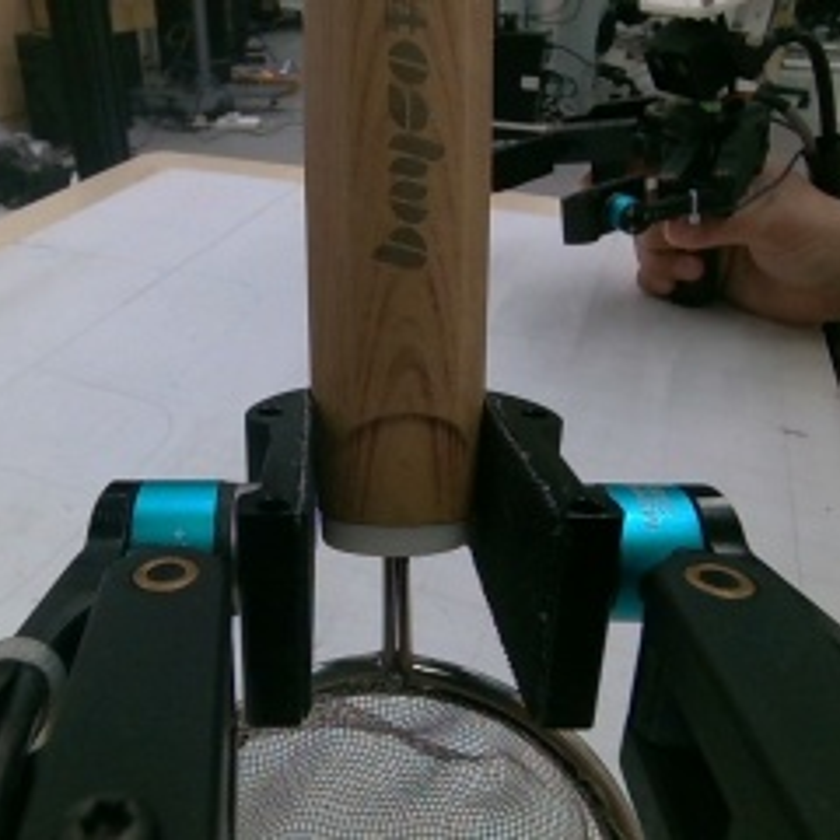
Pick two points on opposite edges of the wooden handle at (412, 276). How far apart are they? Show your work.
Actual size: about 2.3 cm
Endpoints: (309, 276), (488, 276)
Size in pixels = 488 - 309 = 179 px
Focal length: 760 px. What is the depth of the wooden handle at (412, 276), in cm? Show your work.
Depth = focal length * actual size / size in pixels = 760 * 2.3 / 179 = 9.8 cm
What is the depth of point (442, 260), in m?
0.09
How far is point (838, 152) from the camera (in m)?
0.39
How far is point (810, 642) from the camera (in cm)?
6.2
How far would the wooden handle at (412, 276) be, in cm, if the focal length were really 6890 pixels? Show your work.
Depth = focal length * actual size / size in pixels = 6890 * 2.3 / 179 = 88.5 cm
